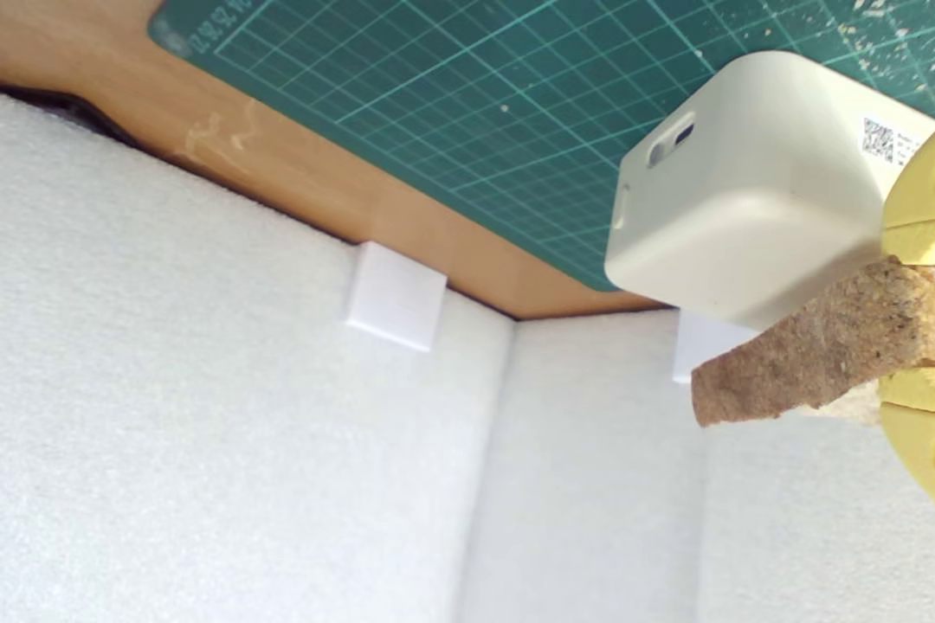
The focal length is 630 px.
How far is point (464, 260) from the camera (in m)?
0.484
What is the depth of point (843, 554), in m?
0.354
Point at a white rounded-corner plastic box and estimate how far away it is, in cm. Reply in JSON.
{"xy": [759, 176], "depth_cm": 21.3}
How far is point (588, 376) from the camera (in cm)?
51.5
